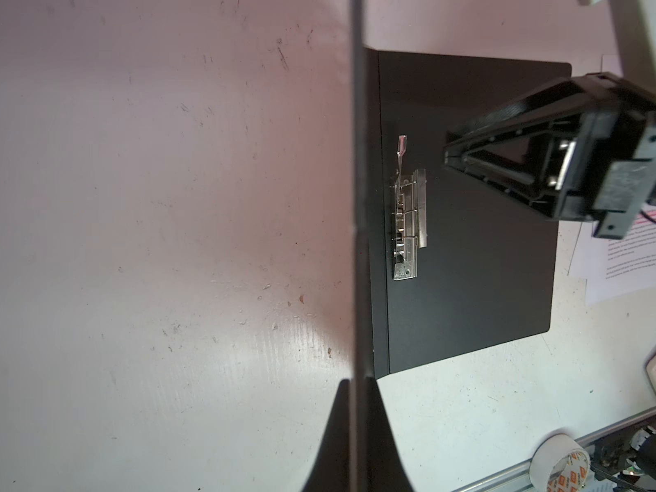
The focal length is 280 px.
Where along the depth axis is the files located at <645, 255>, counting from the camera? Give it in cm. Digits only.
36.6
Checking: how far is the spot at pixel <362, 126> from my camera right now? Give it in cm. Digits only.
25.0
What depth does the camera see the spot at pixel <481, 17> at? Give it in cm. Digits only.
25.5
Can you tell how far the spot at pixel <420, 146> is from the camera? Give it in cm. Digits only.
26.5
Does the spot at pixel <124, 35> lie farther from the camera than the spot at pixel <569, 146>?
Yes
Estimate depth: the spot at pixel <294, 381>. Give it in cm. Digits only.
28.4
